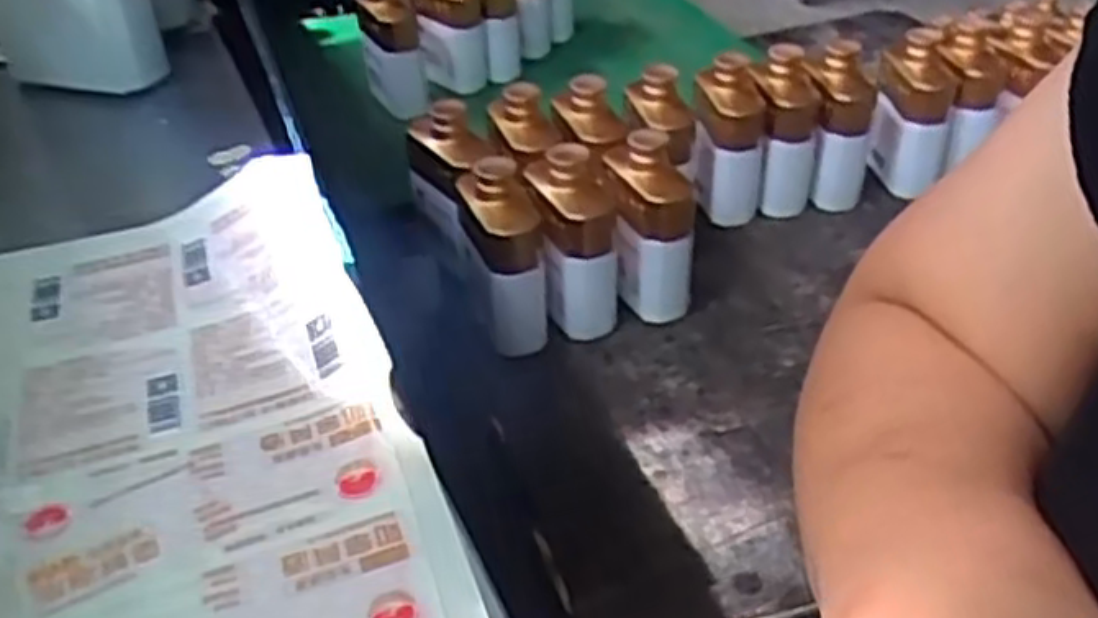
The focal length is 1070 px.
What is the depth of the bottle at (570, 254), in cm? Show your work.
Opposite edges: (561, 142), (598, 340)
True span ≈ 19.0 cm
Apparent span = sqrt((598 - 561)^2 + (340 - 142)^2) = 201 px
Depth = focal length * true span / apparent span = 1070 * 19.0 / 201 = 101.1 cm
